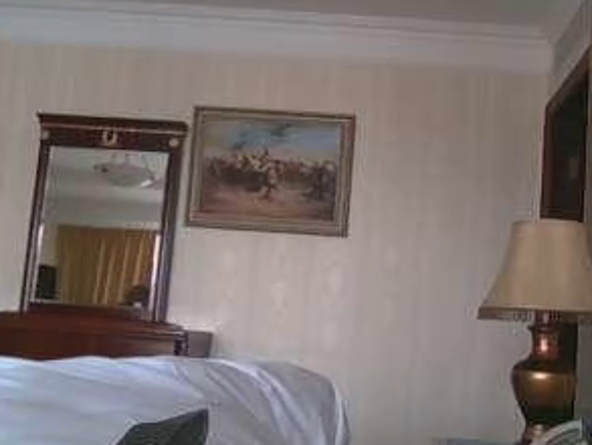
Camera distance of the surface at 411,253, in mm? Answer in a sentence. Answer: In this image, the depth of the surface at 411,253 is roughly 3786 millimetres.
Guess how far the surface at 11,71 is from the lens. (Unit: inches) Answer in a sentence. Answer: The estimated depth of the surface at 11,71 from the camera is 162.0 inches.
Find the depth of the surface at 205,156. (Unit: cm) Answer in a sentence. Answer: The z-distance from the camera to the surface at 205,156 is 394.6 centimetres.
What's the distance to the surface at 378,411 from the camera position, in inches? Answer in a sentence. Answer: Measured from the camera, the surface at 378,411 is 145.3 inches away.
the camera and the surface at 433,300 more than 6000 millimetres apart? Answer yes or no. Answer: no
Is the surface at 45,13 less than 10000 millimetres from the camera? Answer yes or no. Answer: yes
